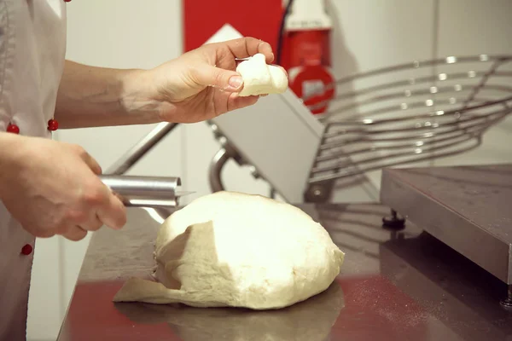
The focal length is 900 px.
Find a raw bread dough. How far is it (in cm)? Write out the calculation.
Position in the image: (237, 255)
Edges: (123, 286), (338, 248)
Apparent size = √((338 − 123)² + (286 − 248)²) = 218 px
Real size ≈ 27.8 cm
Depth = focal length × real size ÷ apparent size = 900 × 27.8 ÷ 218 = 114.8 cm
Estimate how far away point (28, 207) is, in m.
0.96
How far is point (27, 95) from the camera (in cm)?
114.4
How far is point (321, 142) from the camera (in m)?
1.53
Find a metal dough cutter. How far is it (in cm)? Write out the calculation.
Position in the image: (145, 190)
Edges: (101, 181), (192, 193)
Apparent size = √((192 − 101)² + (193 − 181)²) = 92 px
Real size ≈ 10.7 cm
Depth = focal length × real size ÷ apparent size = 900 × 10.7 ÷ 92 = 104.7 cm
